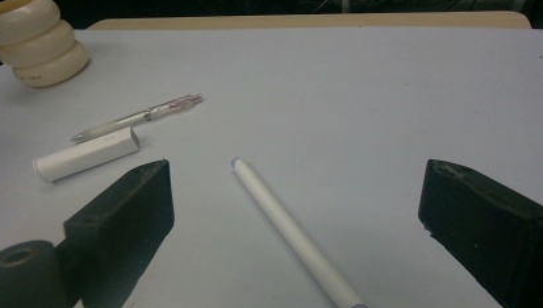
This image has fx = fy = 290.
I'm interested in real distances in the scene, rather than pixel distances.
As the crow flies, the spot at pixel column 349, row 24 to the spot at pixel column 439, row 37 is fourteen centimetres.
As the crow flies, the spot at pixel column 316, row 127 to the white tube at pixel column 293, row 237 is eleven centimetres.
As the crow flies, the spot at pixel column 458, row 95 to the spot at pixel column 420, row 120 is five centimetres.
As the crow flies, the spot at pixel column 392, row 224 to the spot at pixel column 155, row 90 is thirty-one centimetres.
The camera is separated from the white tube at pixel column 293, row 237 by nineteen centimetres.
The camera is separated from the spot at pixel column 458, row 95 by twenty-six centimetres.
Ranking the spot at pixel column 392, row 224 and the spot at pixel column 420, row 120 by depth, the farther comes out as the spot at pixel column 420, row 120.
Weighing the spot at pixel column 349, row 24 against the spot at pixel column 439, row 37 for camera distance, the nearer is the spot at pixel column 439, row 37.
